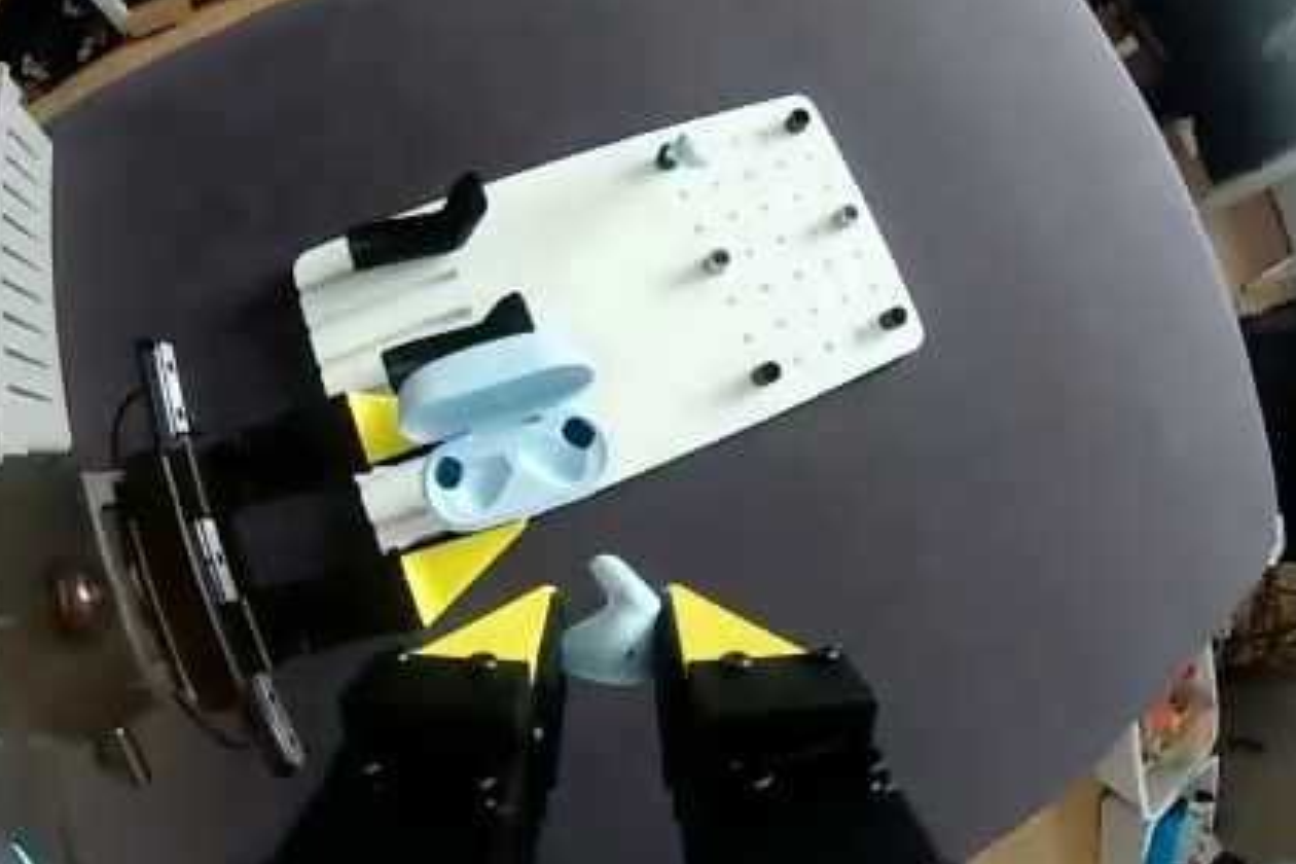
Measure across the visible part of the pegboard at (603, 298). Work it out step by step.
True size ≈ 15.9 cm
Opposite edges: (553, 164), (664, 461)
Size in pixels = √((664 - 553)² + (461 - 164)²) = 317 px
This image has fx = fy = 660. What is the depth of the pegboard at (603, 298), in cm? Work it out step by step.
Depth = focal length × true size / size in pixels = 660 × 15.9 / 317 = 33.1 cm
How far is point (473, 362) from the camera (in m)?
0.14
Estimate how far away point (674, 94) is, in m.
0.35
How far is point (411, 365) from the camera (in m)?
0.27
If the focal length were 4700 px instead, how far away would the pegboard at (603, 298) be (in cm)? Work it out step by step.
Depth = focal length × true size / size in pixels = 4700 × 15.9 / 317 = 235.7 cm
